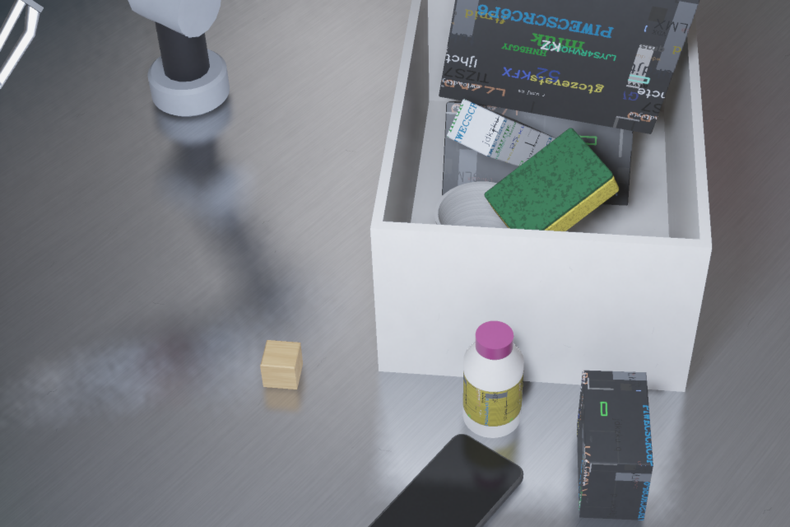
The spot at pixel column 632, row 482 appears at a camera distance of one hundred three centimetres.
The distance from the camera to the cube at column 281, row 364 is one hundred fifteen centimetres.
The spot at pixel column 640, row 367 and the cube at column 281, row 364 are thirty centimetres apart.
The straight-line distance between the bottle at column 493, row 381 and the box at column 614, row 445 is eleven centimetres.
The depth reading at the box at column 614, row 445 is one hundred two centimetres.
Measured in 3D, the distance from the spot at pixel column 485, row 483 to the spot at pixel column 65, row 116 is sixty-four centimetres.
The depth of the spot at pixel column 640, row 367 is one hundred fourteen centimetres.
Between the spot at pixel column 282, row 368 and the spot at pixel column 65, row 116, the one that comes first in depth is the spot at pixel column 282, row 368.
